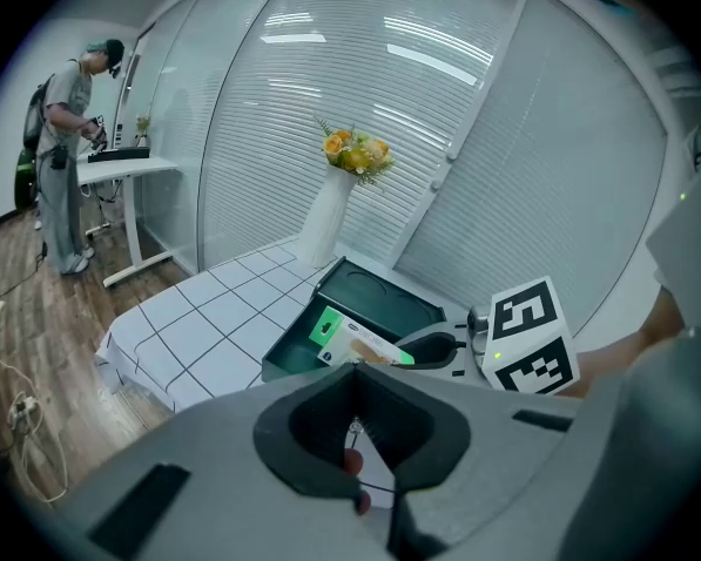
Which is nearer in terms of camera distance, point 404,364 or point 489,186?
point 404,364

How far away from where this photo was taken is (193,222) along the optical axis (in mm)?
873

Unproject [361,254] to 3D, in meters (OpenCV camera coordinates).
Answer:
(0.039, -0.098, 0.646)

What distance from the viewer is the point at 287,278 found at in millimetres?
360

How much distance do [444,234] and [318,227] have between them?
0.441 meters

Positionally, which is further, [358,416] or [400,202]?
[400,202]

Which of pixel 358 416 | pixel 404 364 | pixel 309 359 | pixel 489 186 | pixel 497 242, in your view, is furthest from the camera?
pixel 497 242

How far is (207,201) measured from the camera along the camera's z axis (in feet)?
2.601

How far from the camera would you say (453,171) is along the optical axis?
1.558ft

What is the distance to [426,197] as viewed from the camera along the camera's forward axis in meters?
0.523

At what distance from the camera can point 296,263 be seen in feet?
1.383

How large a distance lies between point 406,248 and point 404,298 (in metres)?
0.331

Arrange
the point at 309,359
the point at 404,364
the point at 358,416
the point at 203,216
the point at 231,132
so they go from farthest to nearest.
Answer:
1. the point at 203,216
2. the point at 231,132
3. the point at 309,359
4. the point at 404,364
5. the point at 358,416

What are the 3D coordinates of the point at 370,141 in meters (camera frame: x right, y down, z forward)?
(0.042, -0.302, 0.325)

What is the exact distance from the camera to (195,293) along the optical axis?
0.757ft

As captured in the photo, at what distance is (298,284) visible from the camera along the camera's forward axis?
361 mm

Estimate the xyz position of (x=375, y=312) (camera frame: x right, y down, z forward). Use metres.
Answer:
(0.039, 0.051, 0.276)

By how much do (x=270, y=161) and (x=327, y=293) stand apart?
2.294 feet

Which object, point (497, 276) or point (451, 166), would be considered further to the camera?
point (497, 276)

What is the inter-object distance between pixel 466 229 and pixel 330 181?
48.7 cm

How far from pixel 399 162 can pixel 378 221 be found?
0.215m

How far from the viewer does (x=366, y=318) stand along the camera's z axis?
25.7cm

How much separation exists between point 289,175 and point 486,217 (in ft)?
2.475
